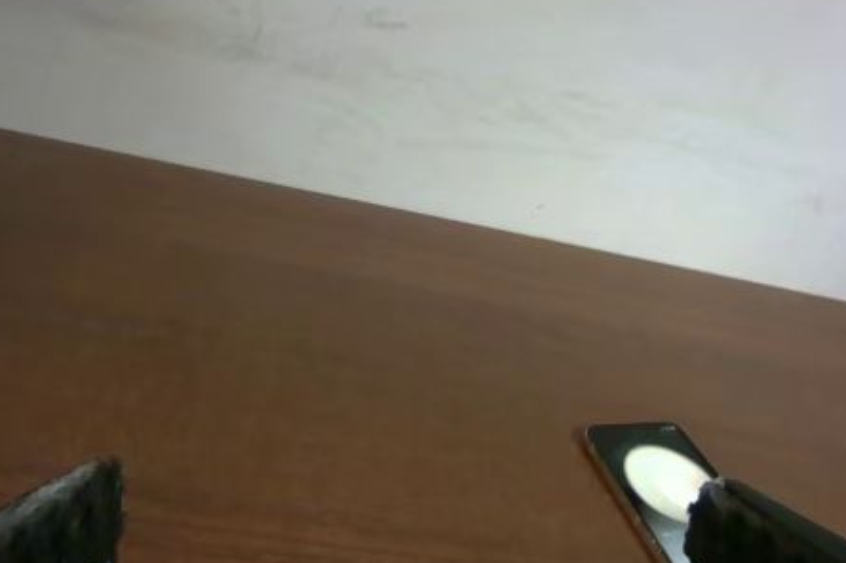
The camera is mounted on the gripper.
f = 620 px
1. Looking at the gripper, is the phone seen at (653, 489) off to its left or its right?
right
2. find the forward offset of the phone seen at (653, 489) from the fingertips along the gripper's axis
190 mm
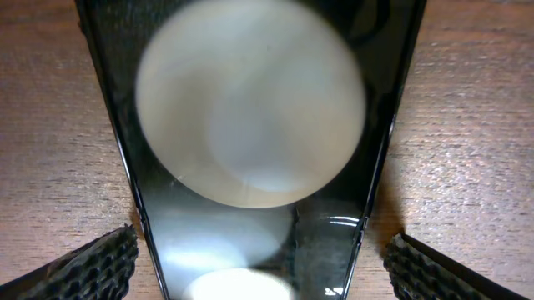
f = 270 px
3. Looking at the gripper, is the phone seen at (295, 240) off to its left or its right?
right
